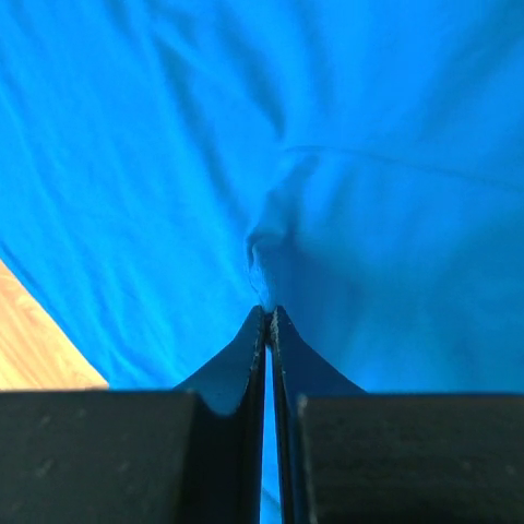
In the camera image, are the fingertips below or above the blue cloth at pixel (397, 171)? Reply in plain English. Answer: The fingertips appear below the blue cloth at pixel (397, 171) in the camera image.
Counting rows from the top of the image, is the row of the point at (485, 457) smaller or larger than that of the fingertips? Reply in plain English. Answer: The row number is larger for the point at (485, 457).
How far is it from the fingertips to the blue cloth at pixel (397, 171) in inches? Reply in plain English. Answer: roughly 2.7 in
